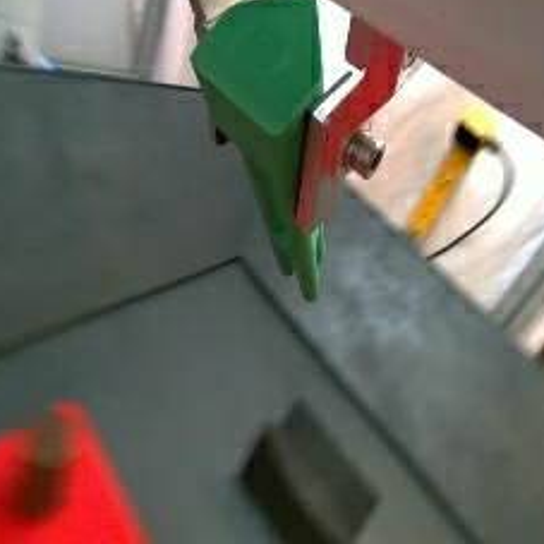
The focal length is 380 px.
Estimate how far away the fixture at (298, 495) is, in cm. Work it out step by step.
Physical size ≈ 10.7 cm
Edge pixels: (269, 519), (344, 458)
Size in the image = √((344 − 269)² + (519 − 458)²) = 97 px
Distance from the camera = focal length × physical size / size in the image = 380 × 10.7 / 97 = 41.9 cm
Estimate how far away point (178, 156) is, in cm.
54.3
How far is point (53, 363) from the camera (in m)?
0.383
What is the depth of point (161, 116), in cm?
52.2
